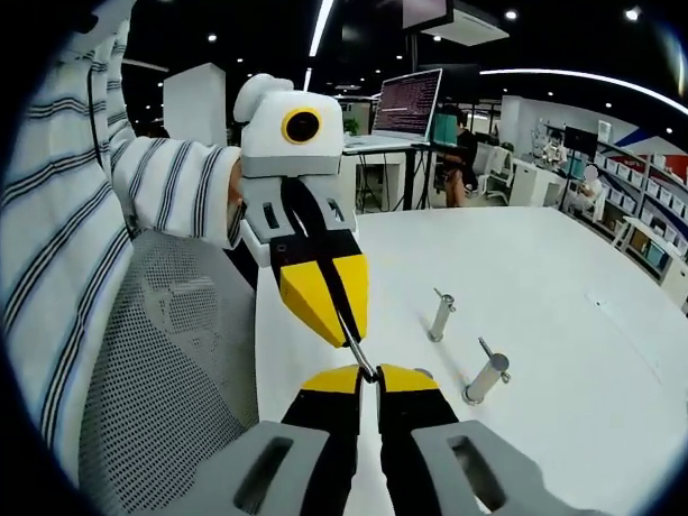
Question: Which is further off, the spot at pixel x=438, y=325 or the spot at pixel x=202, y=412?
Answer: the spot at pixel x=438, y=325

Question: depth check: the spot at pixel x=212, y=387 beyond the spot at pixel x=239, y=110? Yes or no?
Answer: yes

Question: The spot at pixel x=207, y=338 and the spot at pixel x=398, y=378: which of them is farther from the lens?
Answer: the spot at pixel x=207, y=338

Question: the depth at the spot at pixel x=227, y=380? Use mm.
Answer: approx. 211 millimeters

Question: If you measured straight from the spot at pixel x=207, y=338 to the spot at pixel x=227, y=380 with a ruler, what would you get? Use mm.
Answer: approx. 51 millimeters

